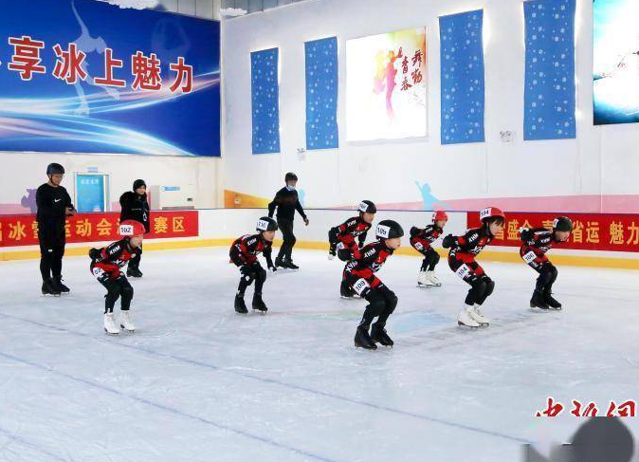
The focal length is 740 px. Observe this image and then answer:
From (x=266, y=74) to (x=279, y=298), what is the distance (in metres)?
12.4

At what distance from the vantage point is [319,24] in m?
19.1

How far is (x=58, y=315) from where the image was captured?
7961 mm

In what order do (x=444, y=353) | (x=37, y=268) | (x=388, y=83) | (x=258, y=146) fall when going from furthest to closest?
(x=258, y=146), (x=388, y=83), (x=37, y=268), (x=444, y=353)

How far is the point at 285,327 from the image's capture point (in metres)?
7.18

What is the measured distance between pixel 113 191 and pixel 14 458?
16.6 m

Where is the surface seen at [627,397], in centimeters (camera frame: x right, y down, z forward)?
(193, 104, 464)

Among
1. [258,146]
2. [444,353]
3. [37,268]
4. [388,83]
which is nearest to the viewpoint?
[444,353]

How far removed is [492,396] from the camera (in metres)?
4.63

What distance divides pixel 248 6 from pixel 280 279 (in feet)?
39.7

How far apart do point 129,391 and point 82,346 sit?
168 cm

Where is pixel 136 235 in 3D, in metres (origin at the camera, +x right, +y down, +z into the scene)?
(-1.63, 0.04, 6.64)

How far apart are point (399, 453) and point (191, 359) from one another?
8.68 ft

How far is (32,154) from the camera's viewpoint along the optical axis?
17.9 metres

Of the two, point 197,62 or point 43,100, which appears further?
point 197,62

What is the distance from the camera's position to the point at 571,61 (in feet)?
47.3

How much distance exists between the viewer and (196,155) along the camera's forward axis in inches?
838

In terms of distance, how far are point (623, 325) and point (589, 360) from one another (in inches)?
70.0

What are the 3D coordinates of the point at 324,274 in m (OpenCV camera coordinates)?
(0.08, 0.70, 11.89)

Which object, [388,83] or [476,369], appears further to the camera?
[388,83]

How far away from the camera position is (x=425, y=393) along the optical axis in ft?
15.5

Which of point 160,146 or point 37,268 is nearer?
point 37,268

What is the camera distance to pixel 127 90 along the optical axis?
1977 cm
